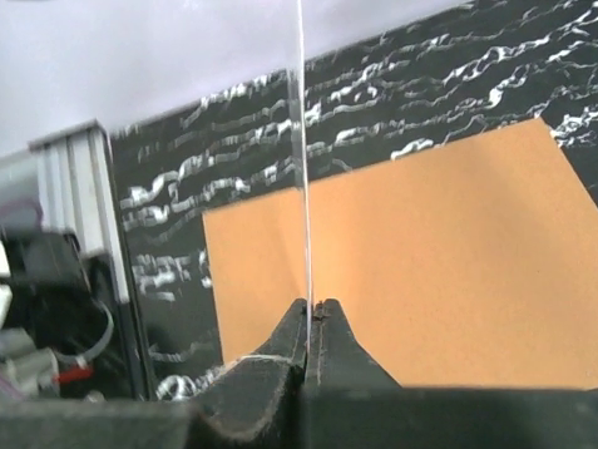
What's the camera's distance to the point at (487, 359) (inches)? About 18.7 inches
Say which is more distant from the camera: the point at (153, 68) or the point at (394, 284). The point at (153, 68)
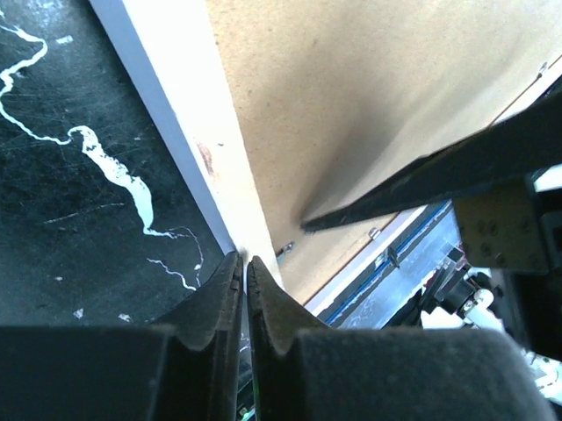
What's the camera's distance to the point at (254, 137) (inches)? About 5.0 inches
Say which is more distant from the camera: the point at (248, 210) or the point at (242, 89). The point at (248, 210)
